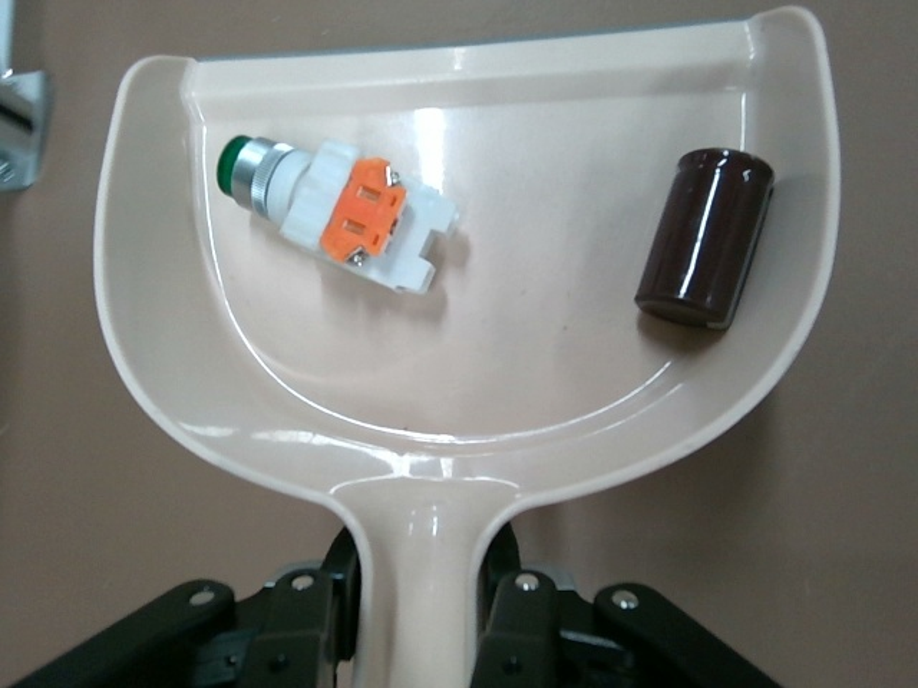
The real width of the black capacitor @ (703, 250) is roughly 3 centimetres.
The real width of the connector @ (339, 204) is roughly 4 centimetres.
Based on the photo, the length of the black capacitor @ (703, 250) is estimated at 6 centimetres.
In real life, the connector @ (339, 204) is about 9 centimetres long.
